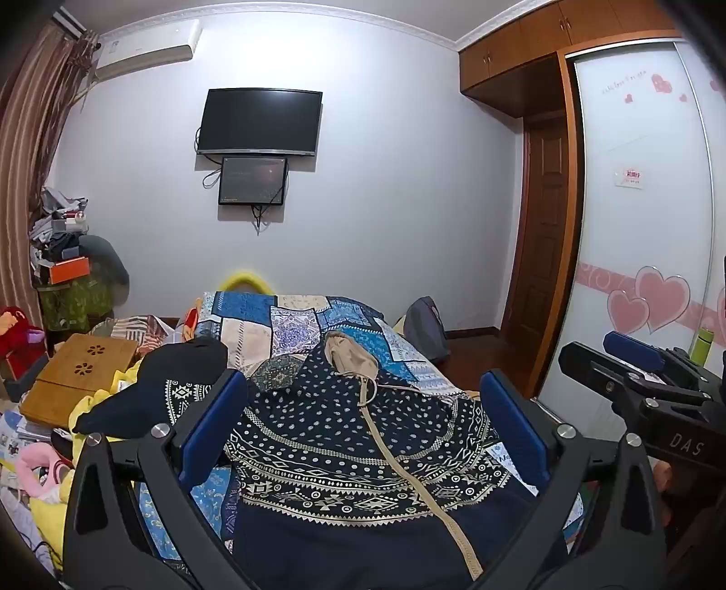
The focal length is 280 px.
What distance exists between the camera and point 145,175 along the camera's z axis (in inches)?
46.77

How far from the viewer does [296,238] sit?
5.308 feet

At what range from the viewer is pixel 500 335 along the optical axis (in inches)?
89.77

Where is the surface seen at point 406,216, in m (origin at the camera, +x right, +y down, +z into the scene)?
(0.290, -0.511, 1.803)

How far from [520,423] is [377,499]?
0.872 ft

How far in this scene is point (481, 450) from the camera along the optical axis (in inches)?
16.18

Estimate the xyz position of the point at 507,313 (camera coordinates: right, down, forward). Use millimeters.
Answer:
(1259, 175, 2206)

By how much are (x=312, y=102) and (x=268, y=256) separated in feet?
3.188

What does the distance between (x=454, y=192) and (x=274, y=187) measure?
1.255 metres

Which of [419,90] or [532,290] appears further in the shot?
[532,290]

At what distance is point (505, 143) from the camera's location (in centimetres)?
190.4

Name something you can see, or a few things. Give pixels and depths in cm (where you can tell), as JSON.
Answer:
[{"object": "navy hooded jacket", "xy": [345, 435], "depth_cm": 43.5}, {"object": "wooden lap table", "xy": [76, 376]}, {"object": "blue patchwork quilt", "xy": [281, 322], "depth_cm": 91.6}]

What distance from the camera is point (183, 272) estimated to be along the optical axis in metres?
1.432

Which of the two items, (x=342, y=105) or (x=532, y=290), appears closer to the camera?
(x=342, y=105)

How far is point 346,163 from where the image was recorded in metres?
1.583

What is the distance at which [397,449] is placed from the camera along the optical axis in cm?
40.5

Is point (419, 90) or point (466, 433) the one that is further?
point (419, 90)

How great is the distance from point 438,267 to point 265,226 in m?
1.227
